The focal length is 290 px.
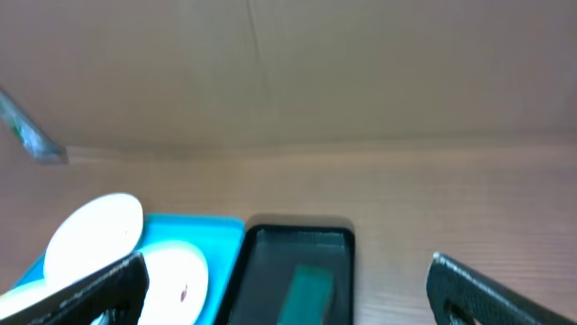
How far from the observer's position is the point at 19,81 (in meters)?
0.76

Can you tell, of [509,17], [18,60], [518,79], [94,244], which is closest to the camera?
[509,17]

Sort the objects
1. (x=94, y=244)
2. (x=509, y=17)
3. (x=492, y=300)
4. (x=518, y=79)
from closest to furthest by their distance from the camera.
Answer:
1. (x=492, y=300)
2. (x=509, y=17)
3. (x=518, y=79)
4. (x=94, y=244)

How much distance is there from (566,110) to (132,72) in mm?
904

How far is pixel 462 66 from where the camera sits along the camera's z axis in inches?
21.13

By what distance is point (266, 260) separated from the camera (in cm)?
50.3

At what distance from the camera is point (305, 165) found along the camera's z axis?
69.7 cm

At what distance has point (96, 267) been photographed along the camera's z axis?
549mm

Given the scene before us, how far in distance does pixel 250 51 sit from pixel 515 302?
0.59 metres

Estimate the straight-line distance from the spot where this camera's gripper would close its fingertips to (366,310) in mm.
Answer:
382

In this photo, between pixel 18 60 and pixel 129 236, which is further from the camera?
pixel 18 60

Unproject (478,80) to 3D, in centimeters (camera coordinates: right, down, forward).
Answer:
(36.4, -15.3, 54.9)

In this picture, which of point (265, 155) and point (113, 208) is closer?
point (113, 208)

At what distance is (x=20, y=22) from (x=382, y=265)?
889 mm

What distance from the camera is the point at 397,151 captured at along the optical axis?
26.76 inches

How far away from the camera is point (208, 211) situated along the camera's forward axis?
0.63 metres

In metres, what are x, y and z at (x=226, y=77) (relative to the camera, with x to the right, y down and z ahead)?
(-0.128, -0.182, 0.632)

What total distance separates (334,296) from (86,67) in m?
0.73

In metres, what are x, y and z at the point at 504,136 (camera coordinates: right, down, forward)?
(0.465, -0.052, 0.616)

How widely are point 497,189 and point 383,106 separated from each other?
264 millimetres

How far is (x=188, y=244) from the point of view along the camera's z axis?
0.56 metres

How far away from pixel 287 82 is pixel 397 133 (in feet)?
0.88

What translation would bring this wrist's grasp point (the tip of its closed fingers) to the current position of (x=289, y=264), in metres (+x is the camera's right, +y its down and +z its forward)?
(0.007, 0.138, 0.395)

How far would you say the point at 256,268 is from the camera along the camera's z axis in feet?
1.62

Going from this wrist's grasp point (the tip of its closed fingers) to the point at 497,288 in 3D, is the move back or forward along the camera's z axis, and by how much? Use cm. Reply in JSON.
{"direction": "back", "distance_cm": 2.6}

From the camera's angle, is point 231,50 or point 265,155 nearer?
point 231,50

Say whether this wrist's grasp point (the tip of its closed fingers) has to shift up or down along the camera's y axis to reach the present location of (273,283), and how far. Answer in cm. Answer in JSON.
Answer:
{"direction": "down", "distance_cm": 15.9}
